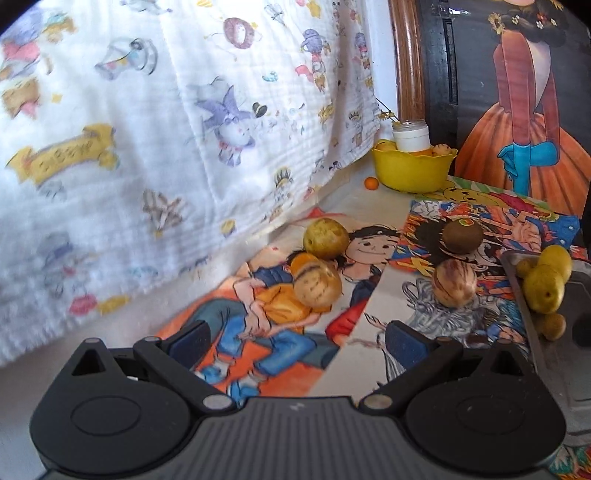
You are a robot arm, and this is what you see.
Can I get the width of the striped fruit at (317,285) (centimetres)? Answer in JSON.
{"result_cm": 4.8}

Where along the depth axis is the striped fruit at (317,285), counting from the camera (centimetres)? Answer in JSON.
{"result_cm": 25.3}

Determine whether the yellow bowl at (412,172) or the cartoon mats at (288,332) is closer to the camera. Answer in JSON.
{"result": "cartoon mats"}

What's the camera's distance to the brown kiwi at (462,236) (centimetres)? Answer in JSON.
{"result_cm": 32.3}

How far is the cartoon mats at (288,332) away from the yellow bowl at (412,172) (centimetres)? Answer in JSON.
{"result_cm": 44.3}

